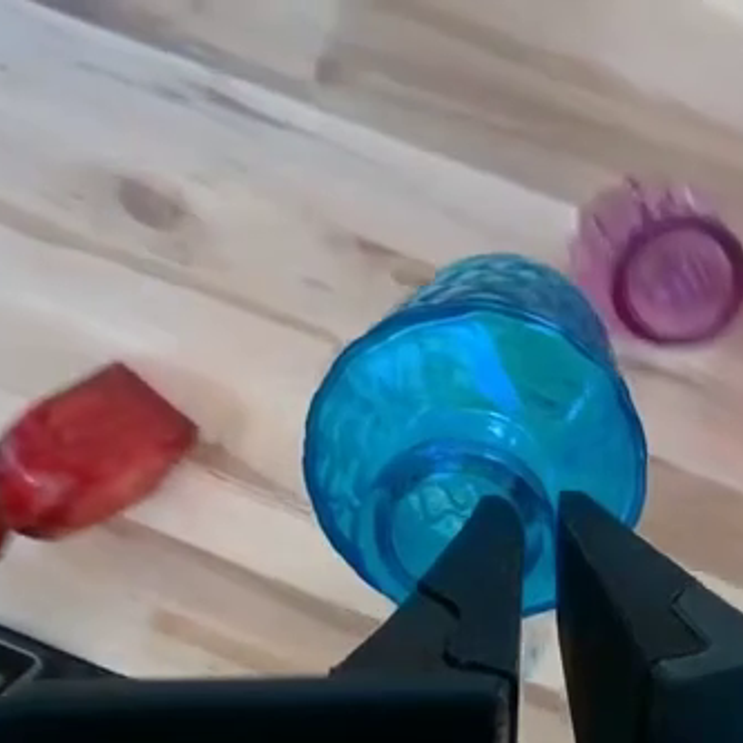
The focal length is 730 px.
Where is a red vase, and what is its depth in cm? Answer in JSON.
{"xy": [92, 447], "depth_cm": 29.5}
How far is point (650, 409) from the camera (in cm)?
32.0
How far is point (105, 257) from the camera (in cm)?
33.5
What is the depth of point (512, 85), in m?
0.293
